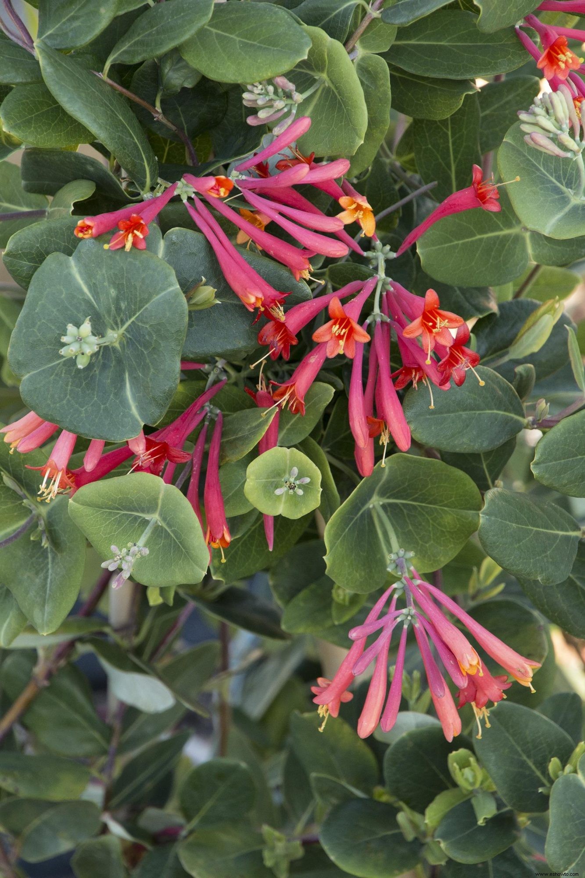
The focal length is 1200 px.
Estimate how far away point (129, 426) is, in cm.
30.7
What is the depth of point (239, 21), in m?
0.320
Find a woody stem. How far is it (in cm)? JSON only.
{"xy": [154, 114], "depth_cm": 34.5}
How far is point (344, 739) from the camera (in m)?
0.446
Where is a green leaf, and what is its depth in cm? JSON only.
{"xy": [115, 364], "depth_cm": 31.6}
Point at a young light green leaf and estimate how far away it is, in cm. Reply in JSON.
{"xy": [133, 518], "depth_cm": 33.7}
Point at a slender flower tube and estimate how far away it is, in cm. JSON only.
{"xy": [215, 494], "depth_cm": 34.1}
